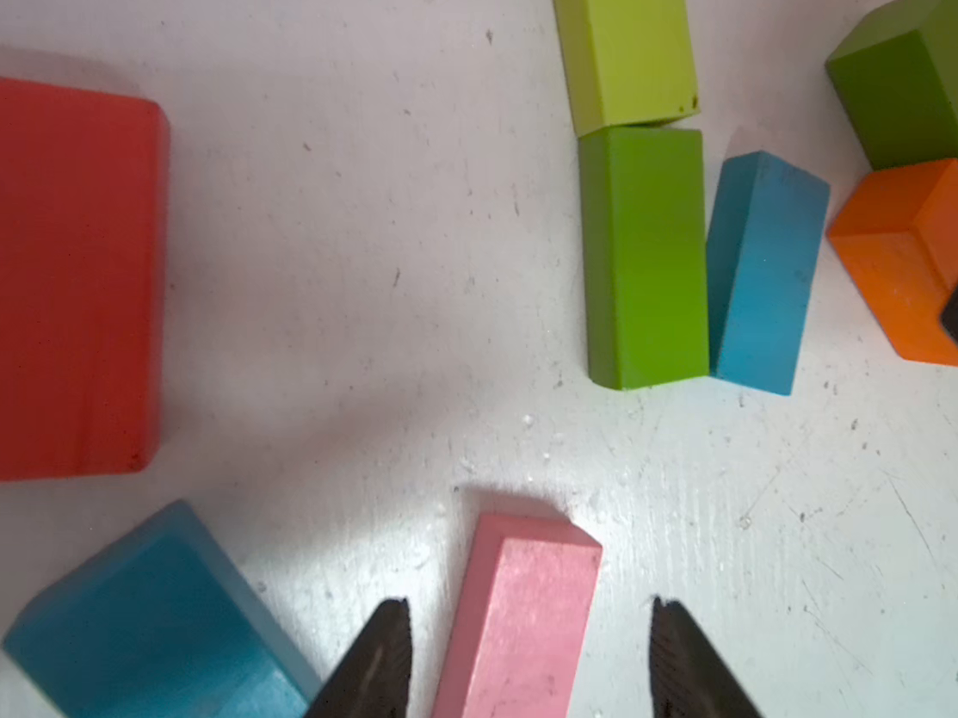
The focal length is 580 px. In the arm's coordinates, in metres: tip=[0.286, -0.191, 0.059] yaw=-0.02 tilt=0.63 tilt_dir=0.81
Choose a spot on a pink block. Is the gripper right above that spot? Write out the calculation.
Pink block: at (511, 677)
Spot straight below the gripper: (437, 529)
Offset right in the image ≈ 0.013 m
Offset up in the image ≈ -0.030 m
Image right, in the arm's axes = (cos(yaw), sin(yaw)) = (cos(-0.02), sin(-0.02)) = (1.000, -0.020)
Image up, in the arm's axes = (-sin(yaw), cos(yaw)) = (0.020, 1.000)
Move = offset right · image right + offset up · image up = 0.013 · (1.000, -0.020) + (-0.030) · (0.020, 1.000) = (0.012, -0.030) m
Target = tip + move = (0.286, -0.191) + (0.012, -0.030) = (0.298, -0.221) m
Distance to move = √(0.012² + (-0.030)²) = 0.032 m
Lined up (within 0.02 m)? 0.032 ≥ 0.02, so no
